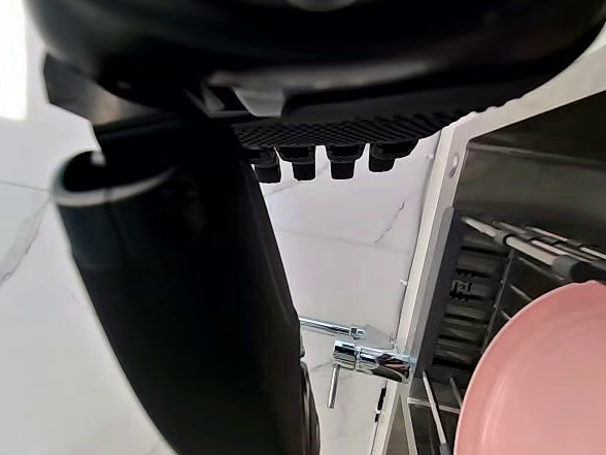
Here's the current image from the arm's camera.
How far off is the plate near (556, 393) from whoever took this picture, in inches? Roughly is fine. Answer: 7
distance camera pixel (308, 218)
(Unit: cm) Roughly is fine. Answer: 51
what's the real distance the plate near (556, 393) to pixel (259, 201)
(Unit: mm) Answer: 228
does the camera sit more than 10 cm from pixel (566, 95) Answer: Yes
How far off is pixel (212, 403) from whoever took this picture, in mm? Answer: 60
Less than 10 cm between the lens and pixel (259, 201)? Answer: Yes
